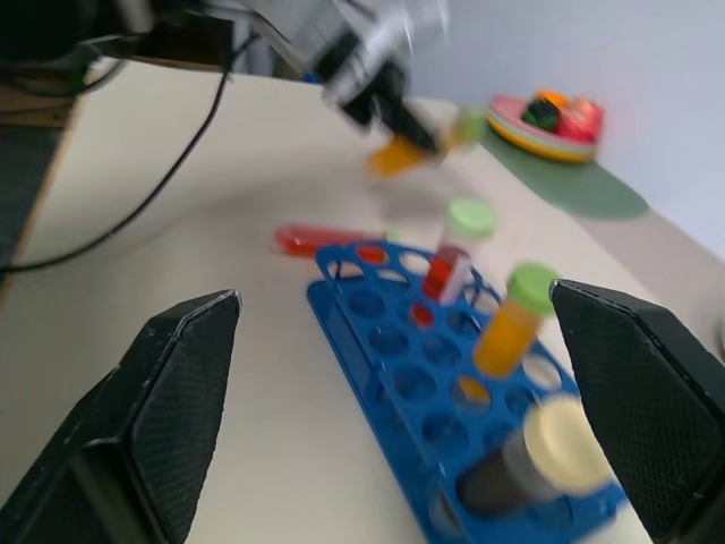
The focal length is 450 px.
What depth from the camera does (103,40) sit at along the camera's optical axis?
10.37 inches

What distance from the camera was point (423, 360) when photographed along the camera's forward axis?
0.944 ft

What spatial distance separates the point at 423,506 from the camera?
24.9cm

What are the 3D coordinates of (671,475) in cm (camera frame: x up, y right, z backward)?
(-3.0, 4.6, -6.4)

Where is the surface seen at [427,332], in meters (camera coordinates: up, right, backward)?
(-0.043, 0.049, -0.309)

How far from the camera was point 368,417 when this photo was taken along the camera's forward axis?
0.29 meters

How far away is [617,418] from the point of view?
0.252 feet

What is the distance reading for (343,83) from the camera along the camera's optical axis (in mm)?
335

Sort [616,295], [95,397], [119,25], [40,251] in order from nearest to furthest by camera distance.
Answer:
[95,397] < [616,295] < [119,25] < [40,251]

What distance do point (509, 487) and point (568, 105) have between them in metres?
0.71

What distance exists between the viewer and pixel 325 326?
0.34 meters

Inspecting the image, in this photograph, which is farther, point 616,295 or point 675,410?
point 616,295

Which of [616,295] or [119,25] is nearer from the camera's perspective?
[616,295]

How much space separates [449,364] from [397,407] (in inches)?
2.20

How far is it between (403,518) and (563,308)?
20.6cm

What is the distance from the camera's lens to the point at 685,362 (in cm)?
6.4

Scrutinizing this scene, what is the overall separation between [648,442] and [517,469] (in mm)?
137

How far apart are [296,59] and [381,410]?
10.05 inches

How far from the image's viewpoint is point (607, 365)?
0.263 ft

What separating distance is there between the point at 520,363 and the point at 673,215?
46.8 centimetres

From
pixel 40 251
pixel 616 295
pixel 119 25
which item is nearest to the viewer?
pixel 616 295

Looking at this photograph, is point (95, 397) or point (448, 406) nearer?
point (95, 397)

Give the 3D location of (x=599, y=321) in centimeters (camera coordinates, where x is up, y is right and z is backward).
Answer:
(-1.0, 4.6, -8.4)
